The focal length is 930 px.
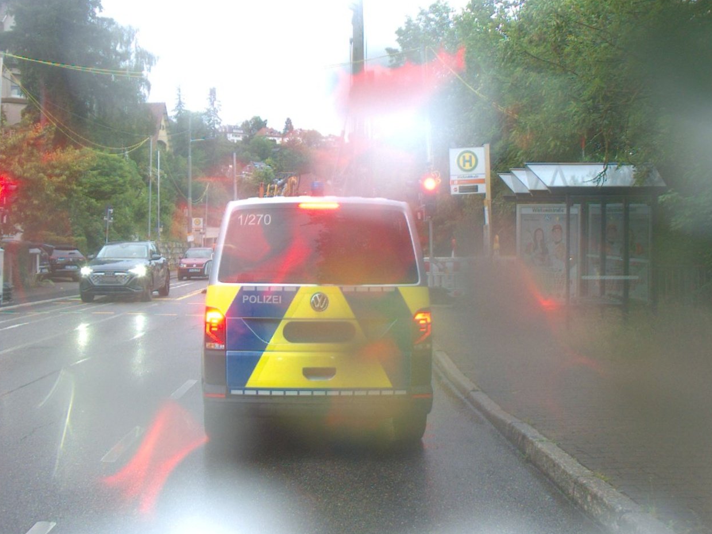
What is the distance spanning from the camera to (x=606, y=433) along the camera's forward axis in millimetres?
7396

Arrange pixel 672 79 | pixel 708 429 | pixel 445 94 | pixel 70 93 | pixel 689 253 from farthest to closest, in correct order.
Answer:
1. pixel 70 93
2. pixel 445 94
3. pixel 689 253
4. pixel 672 79
5. pixel 708 429

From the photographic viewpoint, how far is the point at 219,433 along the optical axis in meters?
6.95

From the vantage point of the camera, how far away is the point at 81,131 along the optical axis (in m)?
47.1

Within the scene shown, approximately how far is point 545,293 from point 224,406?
526 inches

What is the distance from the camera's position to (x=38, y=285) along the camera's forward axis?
103 ft

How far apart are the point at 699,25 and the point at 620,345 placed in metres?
5.17

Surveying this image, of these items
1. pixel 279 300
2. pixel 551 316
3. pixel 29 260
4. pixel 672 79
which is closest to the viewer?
pixel 279 300

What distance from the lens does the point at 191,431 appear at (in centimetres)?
797

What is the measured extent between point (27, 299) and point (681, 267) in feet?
56.3

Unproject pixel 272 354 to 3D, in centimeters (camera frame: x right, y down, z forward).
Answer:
(-63, 63, 694)

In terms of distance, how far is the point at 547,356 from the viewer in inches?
502

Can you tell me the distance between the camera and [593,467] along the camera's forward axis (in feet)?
19.9

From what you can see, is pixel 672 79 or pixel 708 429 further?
pixel 672 79

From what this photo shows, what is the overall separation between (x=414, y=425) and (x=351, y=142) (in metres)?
51.4

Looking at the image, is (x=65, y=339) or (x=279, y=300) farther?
(x=65, y=339)

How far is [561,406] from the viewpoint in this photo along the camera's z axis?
891 centimetres

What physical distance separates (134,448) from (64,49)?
40.3 m

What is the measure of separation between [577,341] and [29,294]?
19924mm

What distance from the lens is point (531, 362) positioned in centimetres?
1209

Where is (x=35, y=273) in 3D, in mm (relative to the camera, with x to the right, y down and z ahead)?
(-10975, 223, 31143)

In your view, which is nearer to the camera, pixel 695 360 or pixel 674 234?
pixel 695 360

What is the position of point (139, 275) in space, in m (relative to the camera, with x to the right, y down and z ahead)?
(-6.04, 0.22, 25.52)
